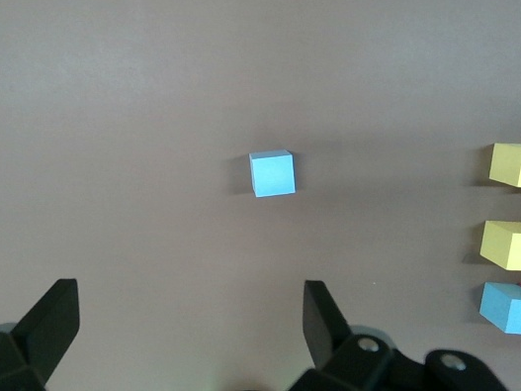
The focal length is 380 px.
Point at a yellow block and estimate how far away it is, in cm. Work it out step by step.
Pixel: (504, 243)
Edges: (503, 267), (506, 222)
Apparent size = sqrt((506 - 503)^2 + (267 - 222)^2) = 45 px
Physical size ≈ 7.5 cm
Depth = focal length * physical size / apparent size = 380 * 7.5 / 45 = 63.3 cm
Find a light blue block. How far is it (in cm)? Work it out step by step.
Pixel: (272, 167)
Edges: (270, 152), (274, 194)
Apparent size = sqrt((274 - 270)^2 + (194 - 152)^2) = 42 px
Physical size ≈ 6.5 cm
Depth = focal length * physical size / apparent size = 380 * 6.5 / 42 = 58.8 cm
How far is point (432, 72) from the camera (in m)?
0.613
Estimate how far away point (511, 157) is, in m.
0.592
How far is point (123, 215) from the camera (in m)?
0.653
